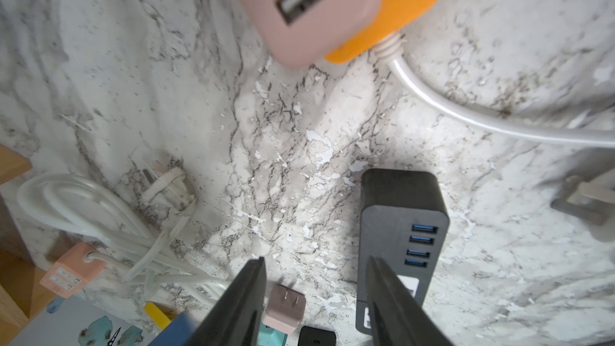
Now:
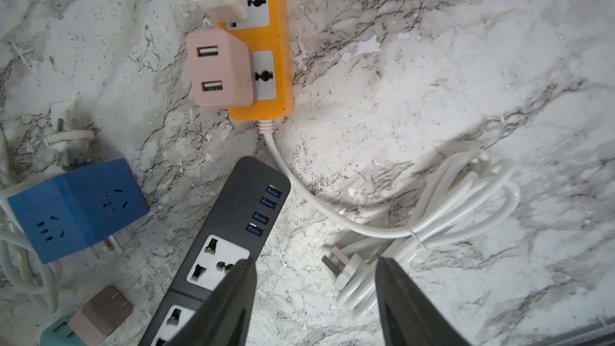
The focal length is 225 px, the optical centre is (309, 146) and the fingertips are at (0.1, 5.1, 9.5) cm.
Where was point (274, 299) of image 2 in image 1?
[465, 262]
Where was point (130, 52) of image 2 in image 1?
[149, 50]
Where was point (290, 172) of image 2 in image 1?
[448, 101]
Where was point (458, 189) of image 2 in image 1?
out of view
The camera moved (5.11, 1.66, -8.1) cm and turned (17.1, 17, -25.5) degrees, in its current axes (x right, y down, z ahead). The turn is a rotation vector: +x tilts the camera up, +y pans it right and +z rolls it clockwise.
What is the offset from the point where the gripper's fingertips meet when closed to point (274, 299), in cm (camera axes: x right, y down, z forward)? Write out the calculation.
Match in image 1: (465, 262)
Lens distortion: small
With the camera's turn undone = (465, 262) rotated by (-17.1, -17, 25.5) degrees = (325, 395)
Shift in y = 395 - 299 = 96 px
Pixels from centre = 395 - 146 = 249 px
Depth = (focal length · move down - pixels from centre · move ahead) / shift = (225 · 1.66 - 249 · (-8.1)) / 96 = (373.5 - (-2016.9)) / 96 = 2390.4 / 96 = 24.9 cm
Right of the camera ≈ -3.8 cm
Down from the camera ≈ 15.8 cm
Offset = (right, down, depth) - fingertips = (-3.8, 15.8, 24.9) - (0.1, 5.1, 9.5) = (-3.9, 10.7, 15.4) cm
If I closed now, would that point be between the fingertips? no
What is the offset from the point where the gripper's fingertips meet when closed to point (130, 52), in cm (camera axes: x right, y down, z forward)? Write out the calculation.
Match in image 1: (149, 50)
Lens distortion: small, but non-square pixels can throw off triangulation
Depth by eye ≈ 21.1 cm
Right of the camera ≈ -16.8 cm
Down from the camera ≈ -8.2 cm
Offset = (right, down, depth) - fingertips = (-16.8, -8.2, 21.1) - (0.1, 5.1, 9.5) = (-16.9, -13.3, 11.6) cm
If I closed now, would that point be between the fingertips? no
